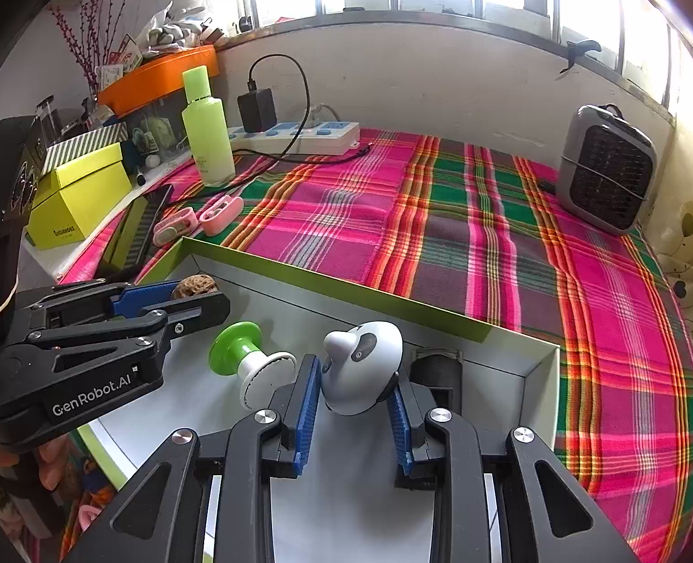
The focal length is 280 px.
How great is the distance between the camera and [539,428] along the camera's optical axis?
0.278 ft

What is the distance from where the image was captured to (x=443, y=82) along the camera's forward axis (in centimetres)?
35.9

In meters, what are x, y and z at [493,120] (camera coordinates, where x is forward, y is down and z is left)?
(0.372, -0.281, -0.251)

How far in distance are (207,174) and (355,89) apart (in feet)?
1.03

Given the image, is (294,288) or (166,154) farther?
(166,154)

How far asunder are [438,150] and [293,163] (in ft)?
0.63

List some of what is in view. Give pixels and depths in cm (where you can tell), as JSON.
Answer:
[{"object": "white-and-grey panda-faced toy", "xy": [362, 368], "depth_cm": 9.6}, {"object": "orange tray", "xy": [156, 78]}, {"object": "green-and-white spool", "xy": [251, 361], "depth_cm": 11.6}, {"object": "yellow box", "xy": [79, 193]}]

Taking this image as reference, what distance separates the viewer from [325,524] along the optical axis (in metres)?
0.09

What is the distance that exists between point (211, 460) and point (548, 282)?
0.740ft

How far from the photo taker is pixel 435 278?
0.18 metres

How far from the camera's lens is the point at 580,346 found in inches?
5.12

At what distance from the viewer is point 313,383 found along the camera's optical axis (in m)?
0.10

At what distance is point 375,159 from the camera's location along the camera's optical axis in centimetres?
31.3

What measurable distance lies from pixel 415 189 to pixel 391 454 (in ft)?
0.76

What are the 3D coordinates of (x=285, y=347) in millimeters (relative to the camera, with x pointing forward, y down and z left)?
(150, 37, 34)

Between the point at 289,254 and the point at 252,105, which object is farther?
the point at 252,105

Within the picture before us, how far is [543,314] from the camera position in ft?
0.50

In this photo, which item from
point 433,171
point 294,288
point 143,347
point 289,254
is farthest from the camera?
point 433,171
